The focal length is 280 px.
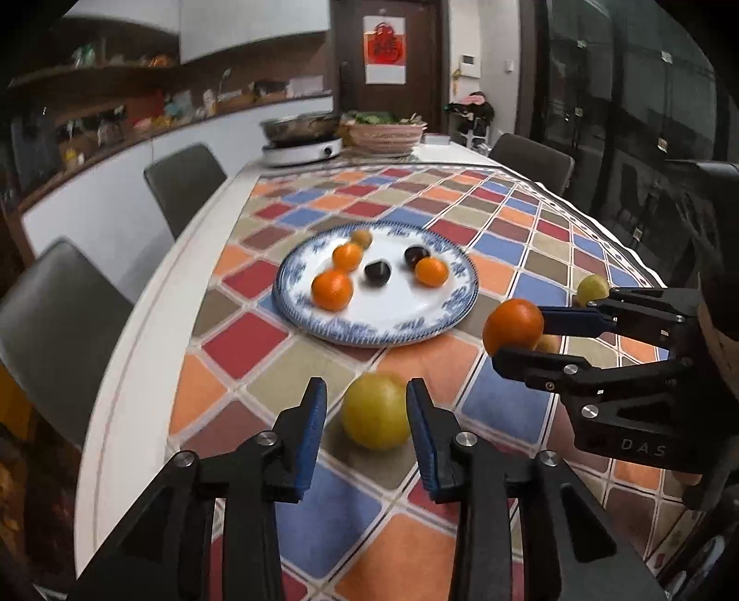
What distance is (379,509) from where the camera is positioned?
0.146m

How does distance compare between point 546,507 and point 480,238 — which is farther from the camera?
point 480,238

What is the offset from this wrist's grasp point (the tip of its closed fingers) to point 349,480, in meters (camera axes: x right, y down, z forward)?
(-0.011, 0.072, 0.030)

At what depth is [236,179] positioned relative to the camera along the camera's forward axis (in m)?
0.699

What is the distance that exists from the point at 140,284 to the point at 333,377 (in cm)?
107.7

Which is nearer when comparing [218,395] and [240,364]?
[218,395]

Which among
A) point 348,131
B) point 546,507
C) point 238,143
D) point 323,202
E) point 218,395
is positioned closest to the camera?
point 546,507

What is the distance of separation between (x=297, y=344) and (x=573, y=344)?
27.2 cm

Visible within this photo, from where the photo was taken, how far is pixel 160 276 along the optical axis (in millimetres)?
345

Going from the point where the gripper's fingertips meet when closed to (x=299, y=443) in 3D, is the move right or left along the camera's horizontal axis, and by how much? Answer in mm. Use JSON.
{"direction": "left", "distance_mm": 20}

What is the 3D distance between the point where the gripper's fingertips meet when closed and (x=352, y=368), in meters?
0.098

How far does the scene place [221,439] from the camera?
0.178 metres

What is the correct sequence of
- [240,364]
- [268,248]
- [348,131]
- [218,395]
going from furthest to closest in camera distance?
1. [348,131]
2. [268,248]
3. [240,364]
4. [218,395]

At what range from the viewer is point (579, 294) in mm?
258

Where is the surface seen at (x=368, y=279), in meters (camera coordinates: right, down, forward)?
(0.002, -0.038, 0.306)

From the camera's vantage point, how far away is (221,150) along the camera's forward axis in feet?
4.982

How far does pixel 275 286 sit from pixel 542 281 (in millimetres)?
319

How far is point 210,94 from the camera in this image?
1.280 meters

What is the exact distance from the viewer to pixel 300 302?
0.271 m

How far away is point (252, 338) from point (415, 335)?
0.150 meters

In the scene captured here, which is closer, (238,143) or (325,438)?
(325,438)

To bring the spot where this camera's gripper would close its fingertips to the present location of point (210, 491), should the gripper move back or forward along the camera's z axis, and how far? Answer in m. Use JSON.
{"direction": "back", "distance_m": 0.073}

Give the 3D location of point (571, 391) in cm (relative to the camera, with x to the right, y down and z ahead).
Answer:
(8.5, 3.2, 9.2)

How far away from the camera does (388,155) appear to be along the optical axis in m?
0.746

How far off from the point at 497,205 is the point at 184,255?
1.868ft

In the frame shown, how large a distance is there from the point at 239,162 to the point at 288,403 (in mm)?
1981

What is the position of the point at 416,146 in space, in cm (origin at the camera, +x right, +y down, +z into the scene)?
(18.8, -62.2, 91.4)
